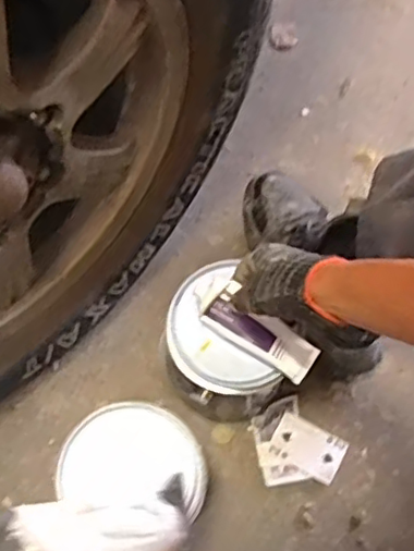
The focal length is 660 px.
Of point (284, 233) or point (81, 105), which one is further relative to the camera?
point (284, 233)

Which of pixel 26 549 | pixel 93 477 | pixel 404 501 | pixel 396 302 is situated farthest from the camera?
pixel 404 501

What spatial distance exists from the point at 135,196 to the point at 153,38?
0.18 metres

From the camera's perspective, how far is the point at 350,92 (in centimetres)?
102.1

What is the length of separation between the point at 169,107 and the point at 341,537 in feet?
1.68

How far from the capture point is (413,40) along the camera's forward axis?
107.5 cm

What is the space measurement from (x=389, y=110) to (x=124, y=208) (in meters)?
0.49

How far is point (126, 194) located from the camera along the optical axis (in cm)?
72.6

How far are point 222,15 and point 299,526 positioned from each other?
1.794 feet

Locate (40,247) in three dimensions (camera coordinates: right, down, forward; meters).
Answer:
(-0.172, -0.028, 0.680)

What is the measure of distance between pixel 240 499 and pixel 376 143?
549mm

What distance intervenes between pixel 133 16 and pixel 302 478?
53.3 cm

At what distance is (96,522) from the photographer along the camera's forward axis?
33.7cm

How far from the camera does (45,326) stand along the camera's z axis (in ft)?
2.44

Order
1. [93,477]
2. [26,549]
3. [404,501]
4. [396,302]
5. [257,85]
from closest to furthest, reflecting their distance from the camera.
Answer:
[26,549], [396,302], [93,477], [404,501], [257,85]

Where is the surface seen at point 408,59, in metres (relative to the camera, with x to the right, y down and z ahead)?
(0.302, -0.325, 1.056)

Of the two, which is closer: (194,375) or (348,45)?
(194,375)

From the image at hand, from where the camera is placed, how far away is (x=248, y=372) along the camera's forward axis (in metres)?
0.68

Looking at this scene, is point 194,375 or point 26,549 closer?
point 26,549

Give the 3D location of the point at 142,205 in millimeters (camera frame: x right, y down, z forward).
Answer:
(-74, -78, 754)

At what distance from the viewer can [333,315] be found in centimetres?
55.5

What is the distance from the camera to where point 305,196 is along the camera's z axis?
88.4cm

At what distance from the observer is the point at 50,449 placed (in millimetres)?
779
